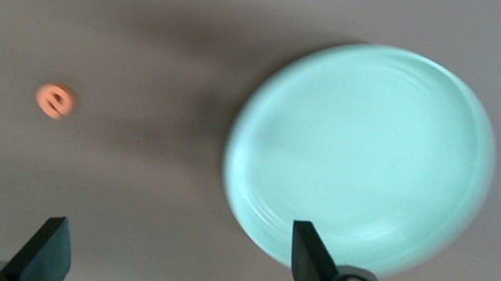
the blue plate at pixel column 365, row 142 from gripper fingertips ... 19.7 centimetres
